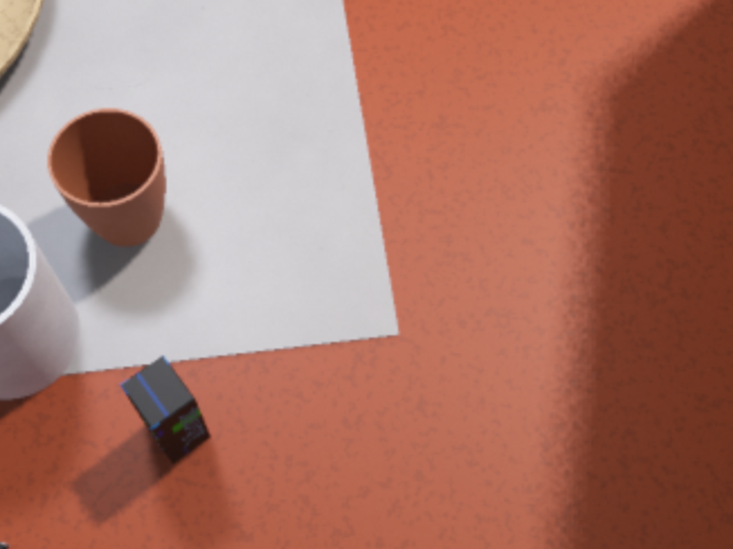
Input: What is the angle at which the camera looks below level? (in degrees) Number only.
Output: 66
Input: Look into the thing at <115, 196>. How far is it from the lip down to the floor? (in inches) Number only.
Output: 2.4
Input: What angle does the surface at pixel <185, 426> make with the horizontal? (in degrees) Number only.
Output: 90
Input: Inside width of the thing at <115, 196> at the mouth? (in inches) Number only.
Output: 2.1
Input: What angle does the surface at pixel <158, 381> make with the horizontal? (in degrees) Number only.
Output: 0
